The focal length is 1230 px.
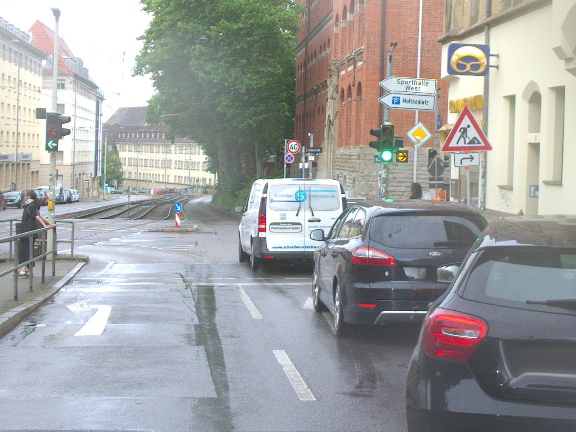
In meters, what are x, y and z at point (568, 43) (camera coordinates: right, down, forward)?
(4.37, -2.67, 19.23)

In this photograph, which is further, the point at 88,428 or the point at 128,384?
the point at 128,384

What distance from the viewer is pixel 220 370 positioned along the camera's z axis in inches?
425

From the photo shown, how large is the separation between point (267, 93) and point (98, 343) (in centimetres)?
6367

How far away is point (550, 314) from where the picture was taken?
5.55 metres

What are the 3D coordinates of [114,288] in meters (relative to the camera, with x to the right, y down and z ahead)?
(-2.83, 1.17, 20.09)

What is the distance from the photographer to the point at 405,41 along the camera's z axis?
174 ft

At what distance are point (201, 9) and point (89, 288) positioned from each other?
60.2m

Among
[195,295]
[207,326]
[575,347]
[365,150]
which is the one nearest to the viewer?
[575,347]

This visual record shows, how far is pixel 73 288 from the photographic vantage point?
20.1m

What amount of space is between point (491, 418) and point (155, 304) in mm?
12144

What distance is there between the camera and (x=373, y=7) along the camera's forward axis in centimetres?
5611

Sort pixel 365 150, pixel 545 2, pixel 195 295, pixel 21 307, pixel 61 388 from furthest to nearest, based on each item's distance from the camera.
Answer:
pixel 365 150
pixel 545 2
pixel 195 295
pixel 21 307
pixel 61 388

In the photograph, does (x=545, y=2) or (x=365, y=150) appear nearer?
(x=545, y=2)

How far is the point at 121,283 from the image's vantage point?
2117 cm

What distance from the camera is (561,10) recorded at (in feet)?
75.3

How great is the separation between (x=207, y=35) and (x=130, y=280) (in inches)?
2232

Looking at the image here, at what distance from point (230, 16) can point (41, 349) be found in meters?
67.9

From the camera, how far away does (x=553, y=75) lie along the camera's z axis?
23331 millimetres

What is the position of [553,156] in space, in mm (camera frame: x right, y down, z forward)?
(4982, -1112, 23192)

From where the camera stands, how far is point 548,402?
550cm

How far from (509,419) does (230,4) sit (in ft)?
243
